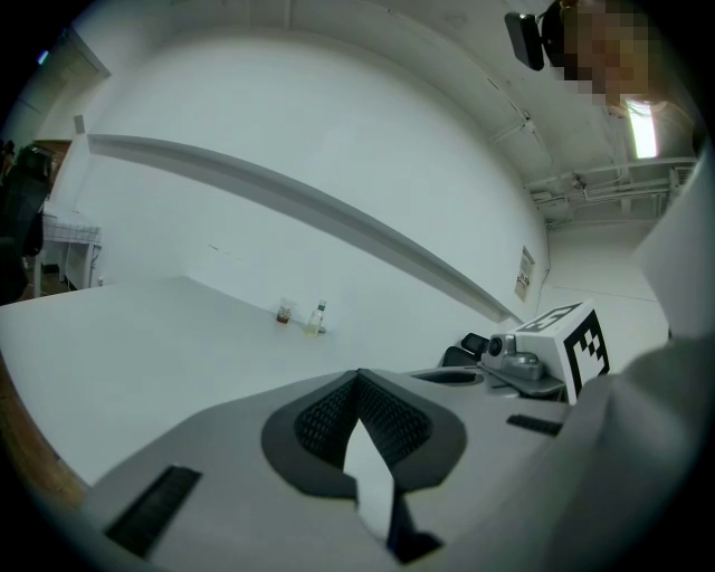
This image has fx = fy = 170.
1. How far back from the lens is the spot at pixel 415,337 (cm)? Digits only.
126
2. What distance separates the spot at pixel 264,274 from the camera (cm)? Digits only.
91
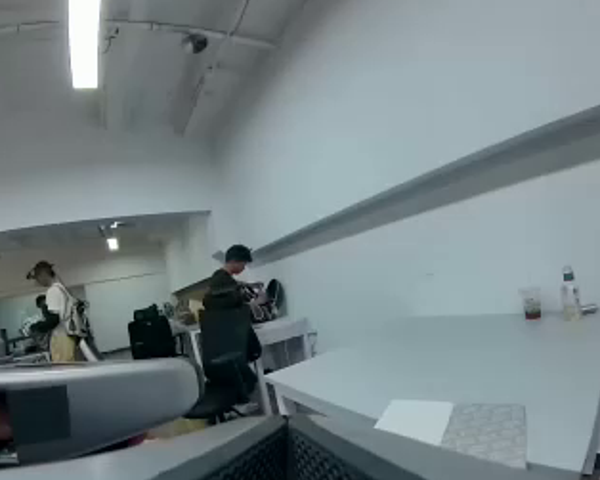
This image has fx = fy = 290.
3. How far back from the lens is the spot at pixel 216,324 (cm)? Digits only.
205
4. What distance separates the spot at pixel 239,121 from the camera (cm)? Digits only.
300
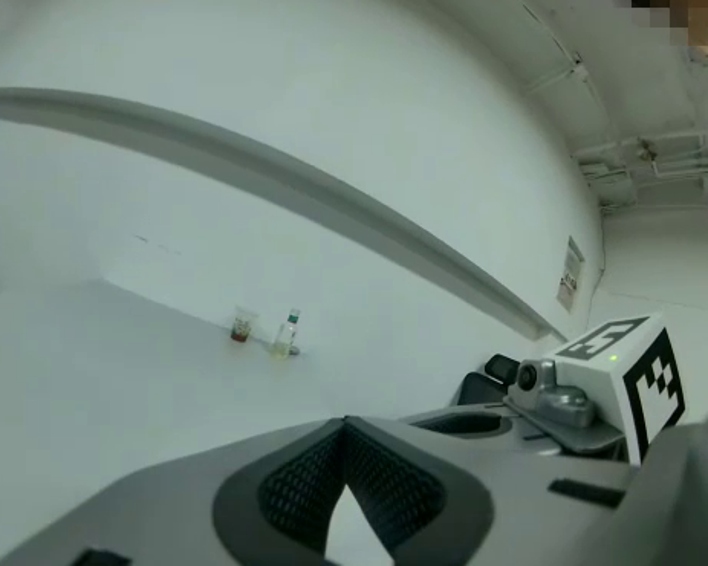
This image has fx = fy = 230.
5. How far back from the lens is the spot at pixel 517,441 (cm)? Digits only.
9
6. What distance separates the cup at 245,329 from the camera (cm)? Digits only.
83
